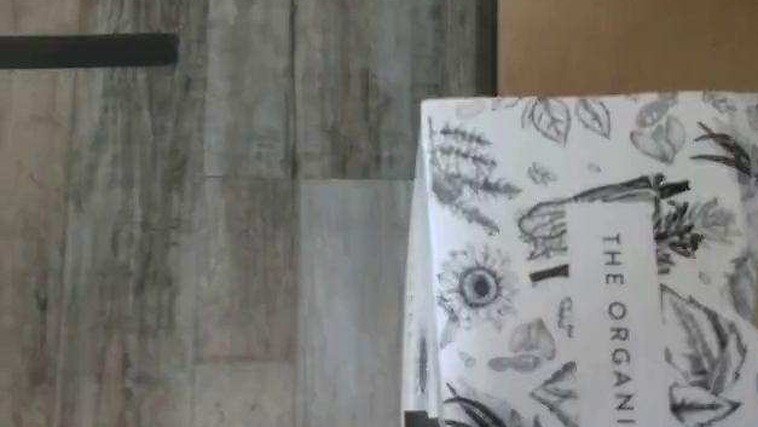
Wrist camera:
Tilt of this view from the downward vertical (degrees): 4
